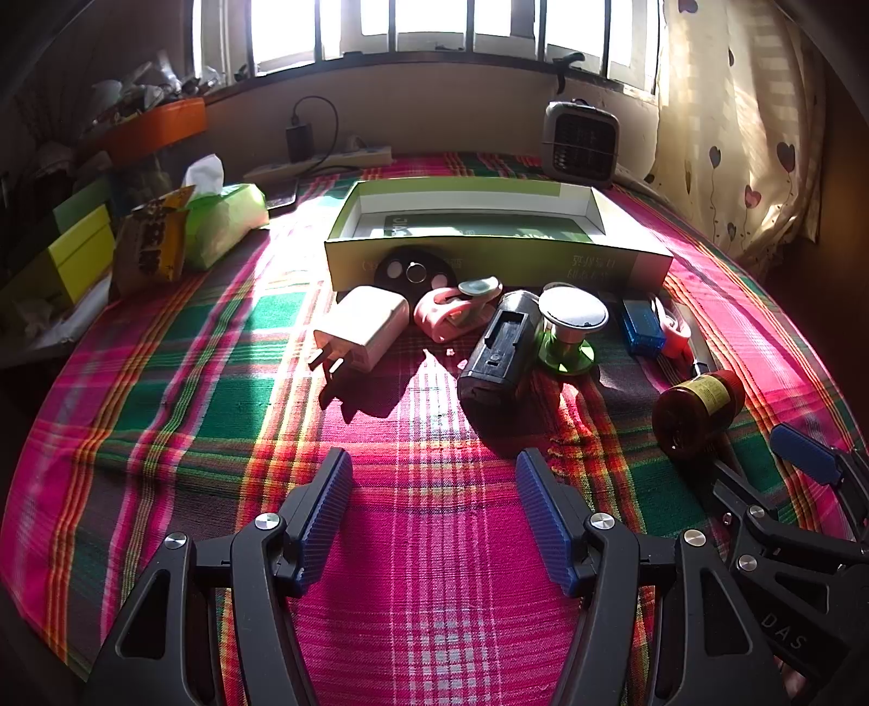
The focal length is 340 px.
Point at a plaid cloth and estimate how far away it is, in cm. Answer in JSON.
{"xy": [185, 415], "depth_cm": 13.8}
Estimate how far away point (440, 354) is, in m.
0.166
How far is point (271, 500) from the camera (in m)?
0.111
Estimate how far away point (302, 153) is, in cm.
44.0
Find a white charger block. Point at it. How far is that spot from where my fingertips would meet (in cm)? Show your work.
Where the fingertips would meet: pixel (432, 456), depth ≈ 13.1 cm
White charger block: pixel (366, 322), depth ≈ 15.3 cm
Forward = object depth − fingertip depth = 15.3 − 13.1 = 2.2 cm
Right of the fingertips ≈ -3.0 cm
Down from the fingertips ≈ -5.7 cm
Straight-line distance = √(forward² + right² + down²) = √(2.2² + (-3.0)² + (-5.7)²) = 6.8 cm
